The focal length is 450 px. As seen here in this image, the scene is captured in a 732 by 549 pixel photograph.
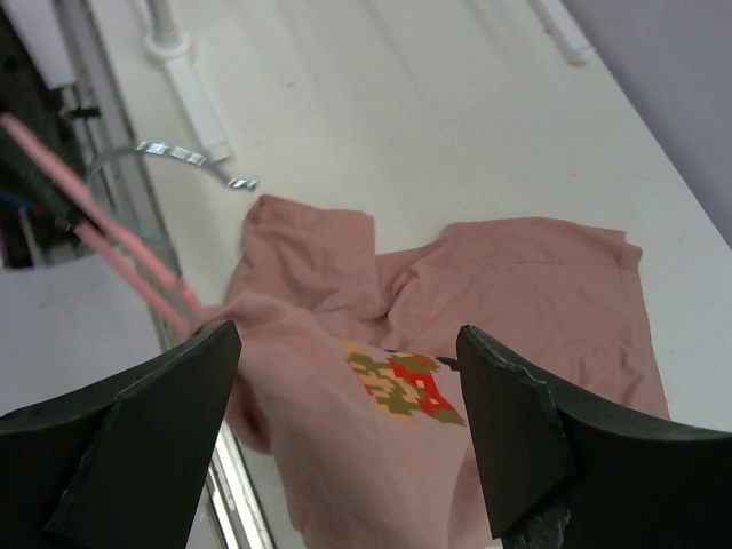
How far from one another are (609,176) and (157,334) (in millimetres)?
626

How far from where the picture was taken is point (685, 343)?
1.859 ft

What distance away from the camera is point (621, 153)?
2.137 feet

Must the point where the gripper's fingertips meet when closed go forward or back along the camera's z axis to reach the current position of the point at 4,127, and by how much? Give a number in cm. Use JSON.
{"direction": "forward", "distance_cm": 7.8}

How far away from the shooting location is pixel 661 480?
0.051 metres

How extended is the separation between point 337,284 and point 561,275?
0.284 metres

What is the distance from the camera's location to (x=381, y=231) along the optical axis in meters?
0.554

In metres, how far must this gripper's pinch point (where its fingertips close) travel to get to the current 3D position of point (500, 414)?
0.062

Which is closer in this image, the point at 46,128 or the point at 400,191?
the point at 46,128

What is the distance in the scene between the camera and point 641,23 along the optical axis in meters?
0.646

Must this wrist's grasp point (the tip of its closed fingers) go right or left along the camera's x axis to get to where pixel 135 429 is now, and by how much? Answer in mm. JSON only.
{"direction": "left", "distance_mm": 36}

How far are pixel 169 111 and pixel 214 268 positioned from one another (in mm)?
221

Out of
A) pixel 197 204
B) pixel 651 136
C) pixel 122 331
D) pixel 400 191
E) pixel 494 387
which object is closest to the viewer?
pixel 494 387

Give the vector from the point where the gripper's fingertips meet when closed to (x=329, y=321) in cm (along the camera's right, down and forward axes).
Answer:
(-3.5, 2.9, 35.3)

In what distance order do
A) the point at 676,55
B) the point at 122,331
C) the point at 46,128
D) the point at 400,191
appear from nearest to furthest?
the point at 46,128 < the point at 122,331 < the point at 400,191 < the point at 676,55

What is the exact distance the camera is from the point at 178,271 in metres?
0.501

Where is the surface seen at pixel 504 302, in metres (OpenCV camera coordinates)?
(0.168, 0.026, 0.543)

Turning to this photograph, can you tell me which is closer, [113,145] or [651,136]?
[113,145]

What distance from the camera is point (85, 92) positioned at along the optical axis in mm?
560

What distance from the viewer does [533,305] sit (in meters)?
0.547

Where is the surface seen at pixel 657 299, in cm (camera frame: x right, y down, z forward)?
(38.1, 2.3, 58.1)

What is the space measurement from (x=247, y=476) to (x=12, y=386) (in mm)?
250

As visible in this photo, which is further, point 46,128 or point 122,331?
point 122,331

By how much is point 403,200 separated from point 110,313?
1.188ft

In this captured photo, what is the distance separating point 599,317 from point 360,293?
0.990ft

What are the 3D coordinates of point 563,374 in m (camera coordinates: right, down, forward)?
(0.231, 0.109, 0.523)

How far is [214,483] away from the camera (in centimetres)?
44.0
